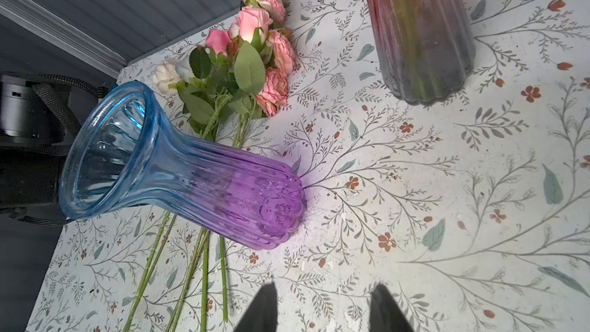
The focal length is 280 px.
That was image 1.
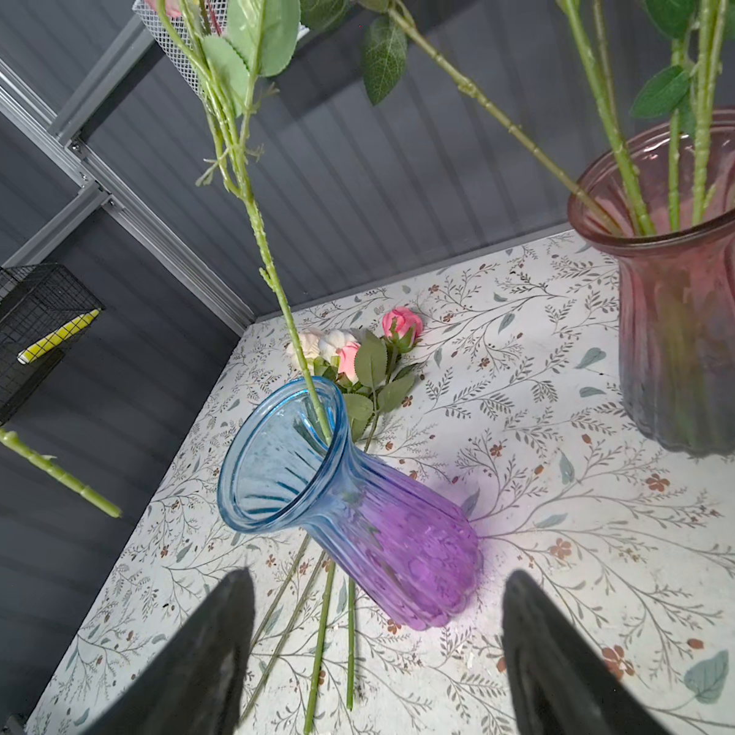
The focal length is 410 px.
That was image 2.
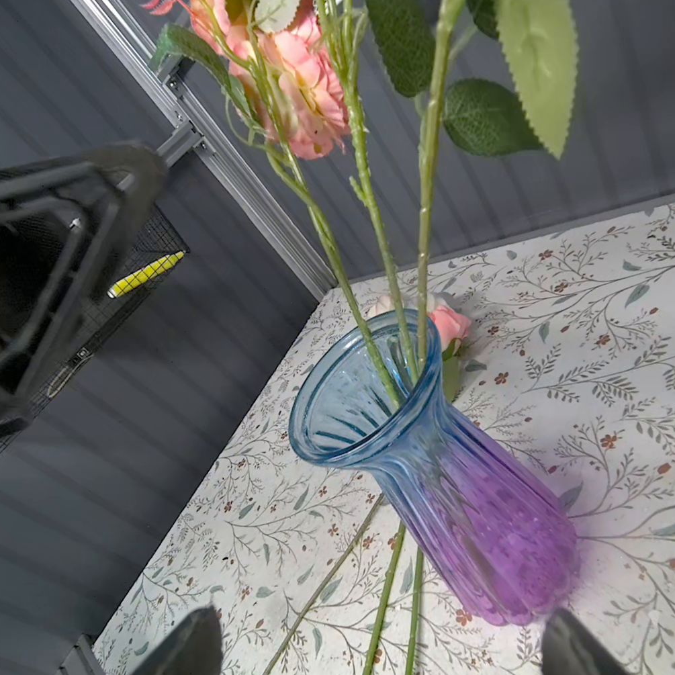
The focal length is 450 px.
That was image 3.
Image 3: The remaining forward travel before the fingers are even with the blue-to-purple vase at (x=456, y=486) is 14.5 centimetres.
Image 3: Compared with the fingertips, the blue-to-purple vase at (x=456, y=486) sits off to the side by 4.7 centimetres to the right.
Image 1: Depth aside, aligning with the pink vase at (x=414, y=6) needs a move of 7.6 centimetres to the right and 7.7 centimetres up.
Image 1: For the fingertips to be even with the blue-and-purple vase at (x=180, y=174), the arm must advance 12.7 centimetres.
